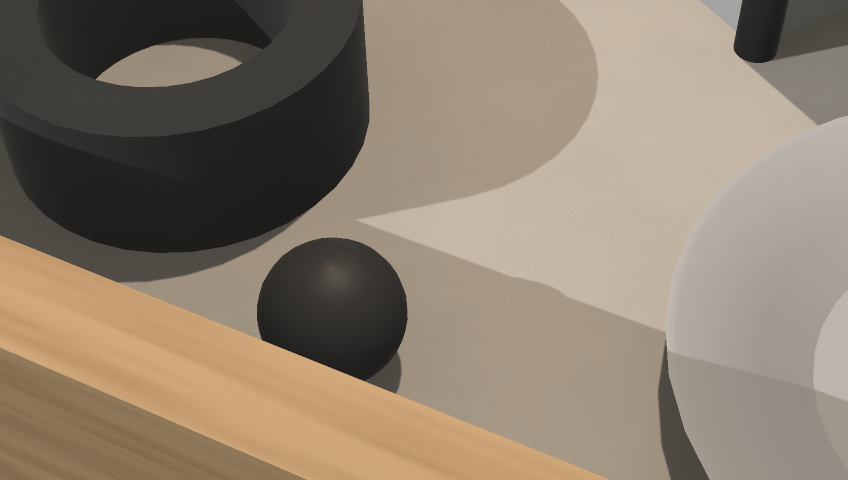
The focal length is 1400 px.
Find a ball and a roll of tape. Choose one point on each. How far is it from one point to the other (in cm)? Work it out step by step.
Ball: pixel (334, 306), depth ≈ 35.0 cm
Roll of tape: pixel (181, 137), depth ≈ 37.6 cm
Gap in the image plane ≈ 6.2 cm
Depth gap = 37.6 - 35.0 = 2.6 cm
Straight-line distance = √(gap in the image plane² + depth gap²) = √(6.2² + 2.6²) = 6.7 cm
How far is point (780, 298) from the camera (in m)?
0.38
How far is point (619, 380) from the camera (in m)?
0.38
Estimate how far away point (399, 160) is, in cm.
43.4
